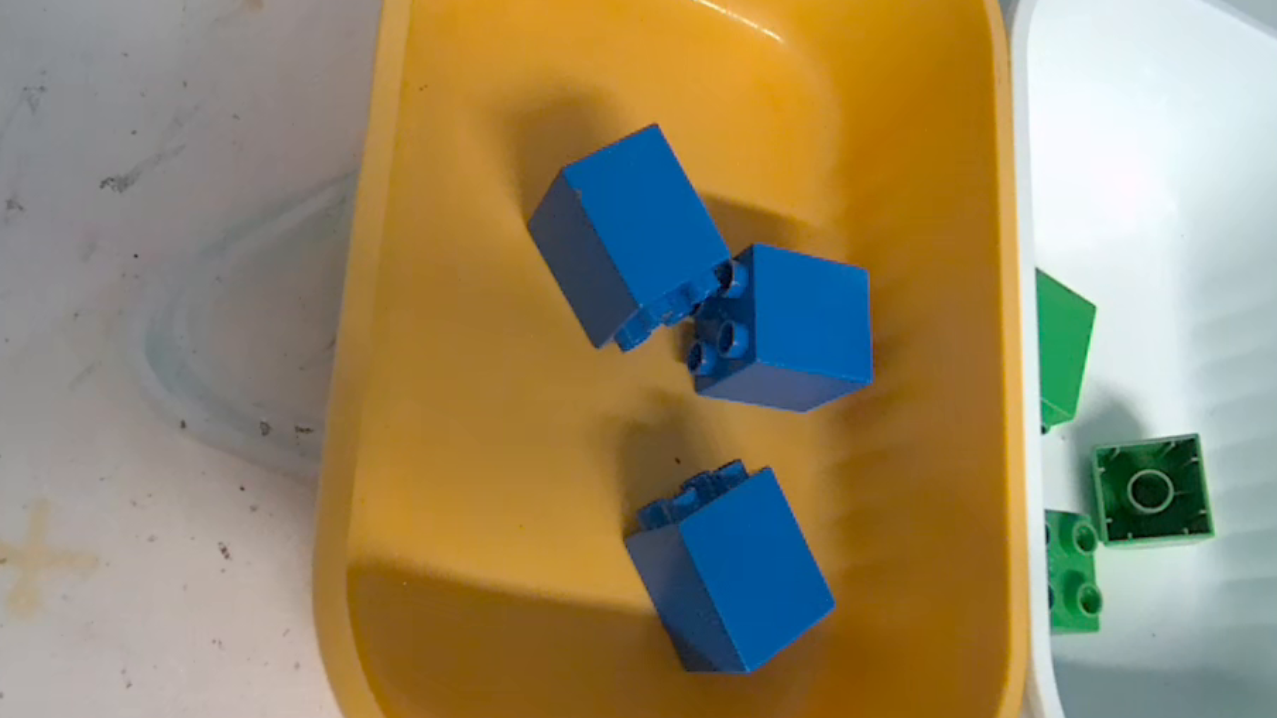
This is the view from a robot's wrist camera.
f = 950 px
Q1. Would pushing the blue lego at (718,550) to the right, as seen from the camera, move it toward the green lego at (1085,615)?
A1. yes

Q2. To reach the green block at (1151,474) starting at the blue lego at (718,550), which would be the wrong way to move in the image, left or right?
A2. left

